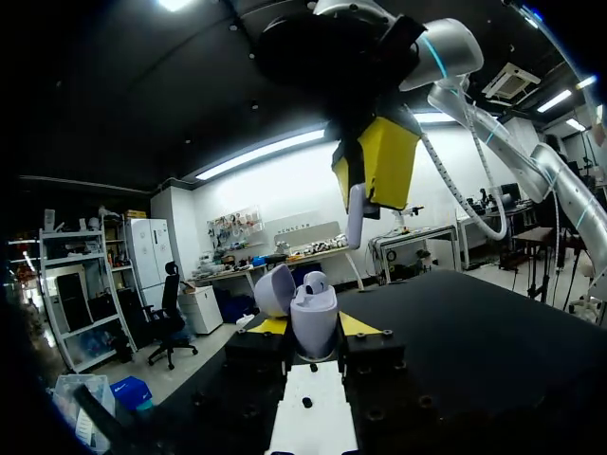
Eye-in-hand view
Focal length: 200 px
From where this photo was taken, how far away is the lid at (275, 289)?
8.8 centimeters
How far are the lavender earbud case at (313, 319) and the lid at (275, 289) from each other?
2.2 centimeters
How far back from the lens is the lavender earbud case at (313, 319)?
8.2 centimeters
So how much further back is pixel (334, 278) than pixel (469, 335), then?
282.0 centimeters
what is distance of pixel (163, 146) to the camera
264.4 centimeters
Is pixel (368, 225) less than 200 centimeters out from the lens? True or false?
false
